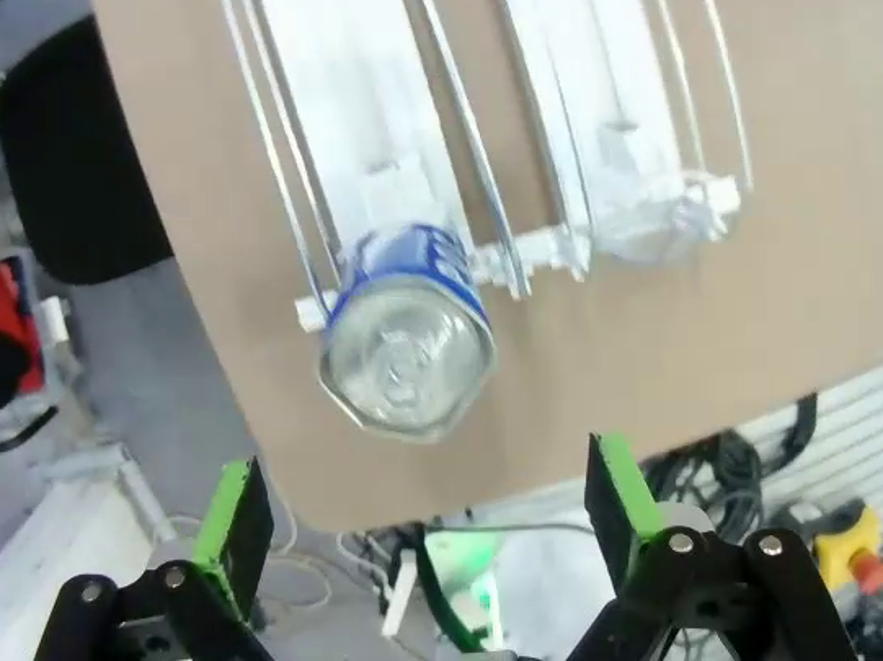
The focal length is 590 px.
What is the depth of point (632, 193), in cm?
23.4
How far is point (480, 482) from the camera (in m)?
0.354
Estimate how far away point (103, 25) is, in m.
0.268
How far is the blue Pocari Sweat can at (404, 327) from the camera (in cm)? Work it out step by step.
Physical size ≈ 4.9 cm
Edges: (335, 306), (494, 355)
Size in the image = √((494 - 335)² + (355 - 306)²) = 166 px
Distance from the camera = focal length · physical size / size in the image = 590 · 4.9 / 166 = 17.4 cm
